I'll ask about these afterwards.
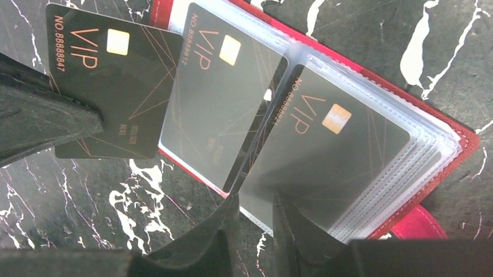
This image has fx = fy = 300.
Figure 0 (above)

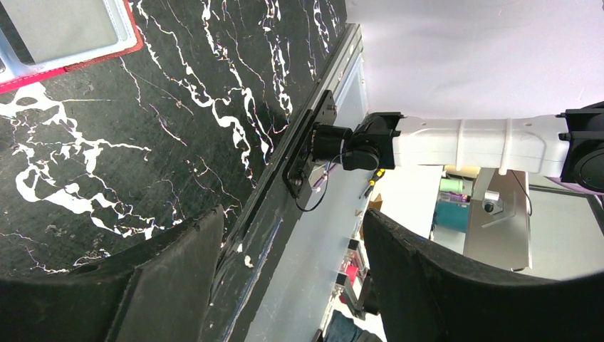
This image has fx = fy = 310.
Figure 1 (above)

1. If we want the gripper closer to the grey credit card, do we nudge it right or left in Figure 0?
right
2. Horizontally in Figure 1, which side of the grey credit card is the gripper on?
right
